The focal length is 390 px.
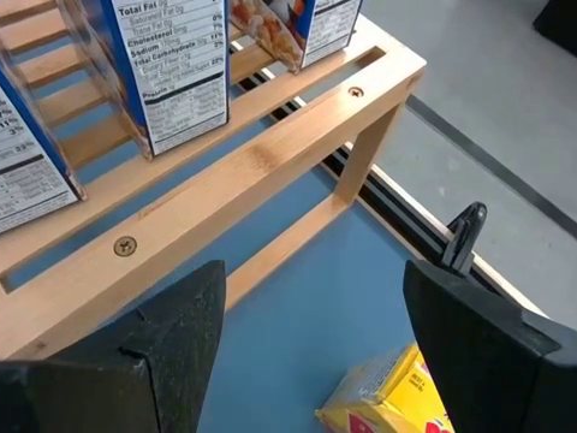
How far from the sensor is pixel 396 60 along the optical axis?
0.228 meters

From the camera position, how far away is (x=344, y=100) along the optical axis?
20.7 centimetres

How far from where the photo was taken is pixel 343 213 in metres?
0.369

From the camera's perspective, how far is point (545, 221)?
4.630 ft

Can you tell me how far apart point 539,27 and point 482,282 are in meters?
2.231

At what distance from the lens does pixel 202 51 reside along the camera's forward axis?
0.138 meters

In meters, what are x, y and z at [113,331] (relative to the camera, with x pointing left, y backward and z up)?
(0.030, -0.067, -0.020)

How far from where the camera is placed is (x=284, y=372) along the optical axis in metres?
0.296

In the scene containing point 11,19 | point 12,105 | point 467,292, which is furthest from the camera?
point 11,19

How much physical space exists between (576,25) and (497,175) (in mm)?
1024

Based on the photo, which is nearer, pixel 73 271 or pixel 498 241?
pixel 73 271

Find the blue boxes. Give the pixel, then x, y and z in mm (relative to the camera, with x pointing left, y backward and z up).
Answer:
[172, 66], at (41, -135, 52)

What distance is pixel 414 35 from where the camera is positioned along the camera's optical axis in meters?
1.881

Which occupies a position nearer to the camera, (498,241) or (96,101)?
(96,101)

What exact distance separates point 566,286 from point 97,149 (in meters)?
1.524

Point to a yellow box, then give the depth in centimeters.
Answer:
(397, 395), 18.3 centimeters

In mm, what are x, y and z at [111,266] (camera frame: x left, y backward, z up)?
(68, -149, -19)

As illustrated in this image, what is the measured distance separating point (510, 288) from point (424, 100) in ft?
4.817

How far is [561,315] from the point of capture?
123.1cm
